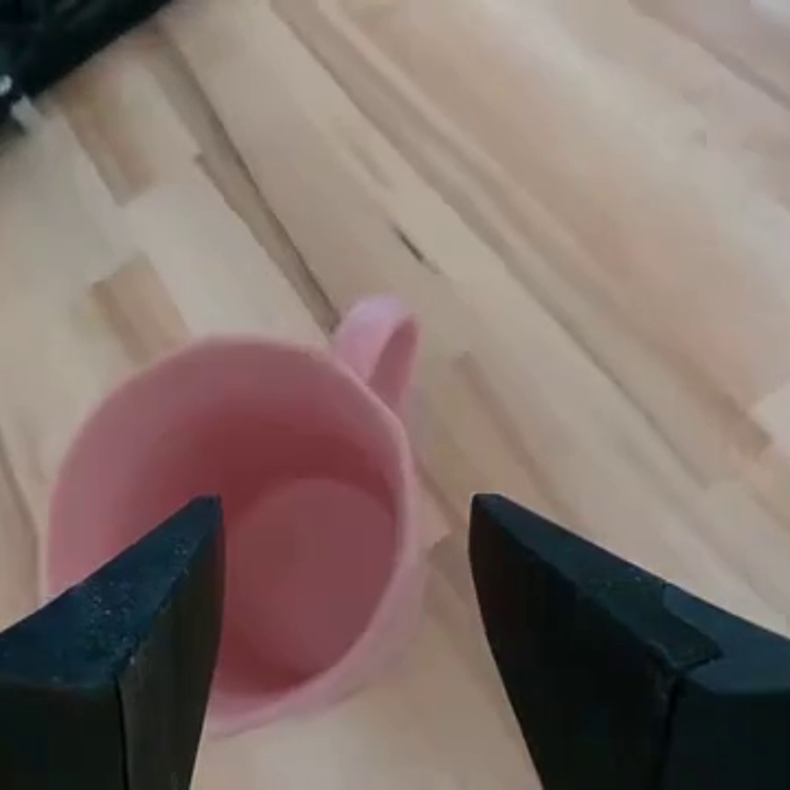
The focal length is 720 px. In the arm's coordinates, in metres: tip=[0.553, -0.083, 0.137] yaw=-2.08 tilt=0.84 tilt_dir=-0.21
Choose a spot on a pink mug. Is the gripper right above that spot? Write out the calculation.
Pink mug: at (257, 424)
Where the gripper would land: (454, 630)
Error right in the image ~ -0.045 m
Error up in the image ~ 0.052 m
Image right, in the arm's axes = (cos(yaw), sin(yaw)) = (cos(-2.08), sin(-2.08)) = (-0.487, -0.873)
Image up, in the arm's axes = (-sin(yaw), cos(yaw)) = (0.873, -0.487)
Move = error right * image right + error up * image up = -0.045 * (-0.487, -0.873) + 0.052 * (0.873, -0.487) = (0.067, 0.014) m
Goal = tip + move = (0.553, -0.083) + (0.067, 0.014) = (0.620, -0.069) m
Distance to move = sqrt(0.067**2 + 0.014**2) = 0.068 m
Lined up (within 0.02 m)? 0.068 >= 0.02, so no
